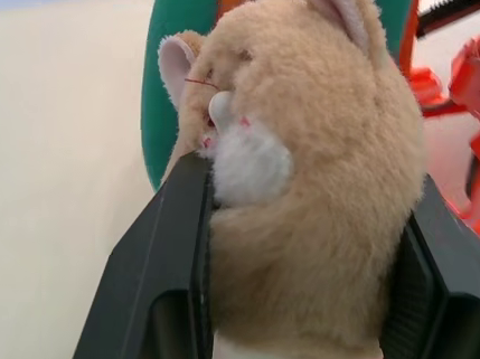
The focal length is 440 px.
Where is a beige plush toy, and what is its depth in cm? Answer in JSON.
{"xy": [313, 163], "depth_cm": 6.7}
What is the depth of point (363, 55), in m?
0.074
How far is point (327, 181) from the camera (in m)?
0.066
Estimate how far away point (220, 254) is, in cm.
6.8
